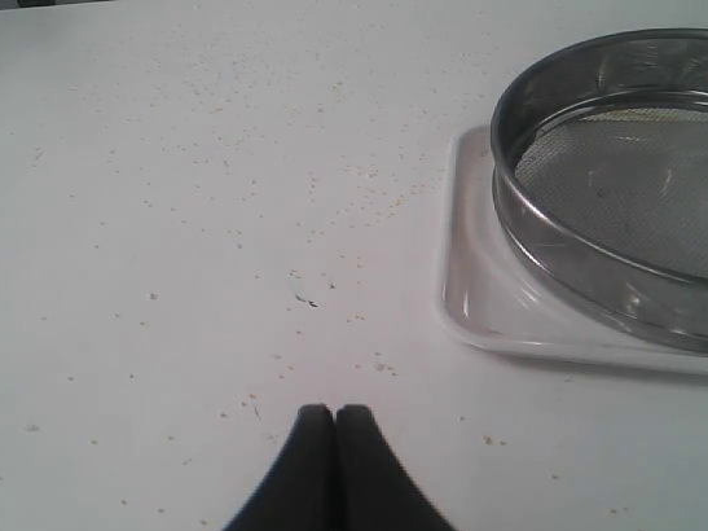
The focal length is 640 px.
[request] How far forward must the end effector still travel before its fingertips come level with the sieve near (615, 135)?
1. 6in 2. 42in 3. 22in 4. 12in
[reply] 4. 12in
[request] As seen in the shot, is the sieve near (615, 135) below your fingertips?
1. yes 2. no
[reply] 2. no
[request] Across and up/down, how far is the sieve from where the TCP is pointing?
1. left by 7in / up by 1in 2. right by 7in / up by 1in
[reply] 2. right by 7in / up by 1in
